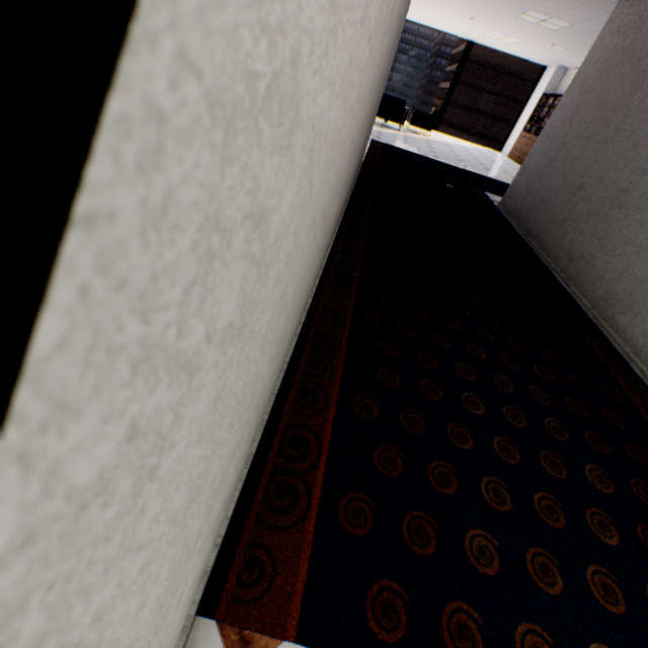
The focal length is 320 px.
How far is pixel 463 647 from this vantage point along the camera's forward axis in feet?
2.84

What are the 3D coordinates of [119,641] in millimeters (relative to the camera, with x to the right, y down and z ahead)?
(-181, 282, 288)

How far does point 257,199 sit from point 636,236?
3484 mm

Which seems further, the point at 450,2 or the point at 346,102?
the point at 450,2

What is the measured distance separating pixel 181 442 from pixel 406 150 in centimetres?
852

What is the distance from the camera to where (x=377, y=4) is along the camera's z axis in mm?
691

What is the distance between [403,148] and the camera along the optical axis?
25.1 ft

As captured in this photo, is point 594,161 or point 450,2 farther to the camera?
point 450,2

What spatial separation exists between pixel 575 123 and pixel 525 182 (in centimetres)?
84

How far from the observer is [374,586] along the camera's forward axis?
36.2 inches

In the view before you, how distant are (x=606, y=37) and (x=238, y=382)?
5853 millimetres

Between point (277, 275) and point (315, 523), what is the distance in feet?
2.79

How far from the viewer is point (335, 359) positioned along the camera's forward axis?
1583 millimetres

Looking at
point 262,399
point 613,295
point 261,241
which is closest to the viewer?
point 261,241

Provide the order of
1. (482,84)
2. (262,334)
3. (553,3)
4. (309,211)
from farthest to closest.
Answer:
(482,84) > (553,3) > (309,211) > (262,334)

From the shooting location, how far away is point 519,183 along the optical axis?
4746 millimetres

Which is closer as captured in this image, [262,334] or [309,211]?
[262,334]

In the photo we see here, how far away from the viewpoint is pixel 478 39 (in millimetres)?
11477

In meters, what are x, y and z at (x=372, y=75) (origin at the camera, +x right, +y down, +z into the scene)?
(0.18, -0.93, 1.21)

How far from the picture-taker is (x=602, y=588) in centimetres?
108

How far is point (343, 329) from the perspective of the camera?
1783 millimetres

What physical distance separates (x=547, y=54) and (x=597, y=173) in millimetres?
10811

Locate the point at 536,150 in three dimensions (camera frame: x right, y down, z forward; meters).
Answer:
(3.00, -2.46, 4.58)
